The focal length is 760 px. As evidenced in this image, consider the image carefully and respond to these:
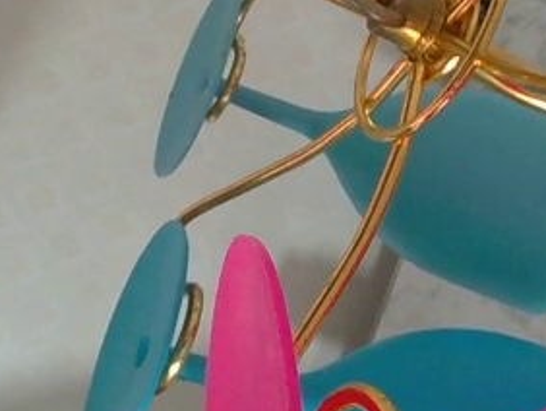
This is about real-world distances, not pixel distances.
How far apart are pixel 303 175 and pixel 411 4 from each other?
0.643 m

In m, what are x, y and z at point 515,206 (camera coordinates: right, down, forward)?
(0.087, 0.000, 0.272)

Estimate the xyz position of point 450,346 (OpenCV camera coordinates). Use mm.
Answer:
(58, 46, 248)

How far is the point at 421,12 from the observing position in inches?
6.56

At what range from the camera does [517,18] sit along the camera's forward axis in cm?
74.2

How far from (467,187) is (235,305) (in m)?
0.163

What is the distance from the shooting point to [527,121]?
28.6cm

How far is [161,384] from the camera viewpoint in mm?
195

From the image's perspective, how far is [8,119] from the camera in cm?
69.6

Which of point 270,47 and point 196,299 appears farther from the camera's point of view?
point 270,47

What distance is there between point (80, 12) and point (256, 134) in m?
0.209

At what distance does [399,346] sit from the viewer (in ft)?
0.825

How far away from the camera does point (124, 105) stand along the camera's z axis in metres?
0.735

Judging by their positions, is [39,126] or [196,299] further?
[39,126]

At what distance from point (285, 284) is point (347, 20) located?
290mm

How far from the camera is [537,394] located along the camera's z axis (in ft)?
0.746

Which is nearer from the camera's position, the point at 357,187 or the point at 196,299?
the point at 196,299

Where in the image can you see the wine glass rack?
(419, 10)
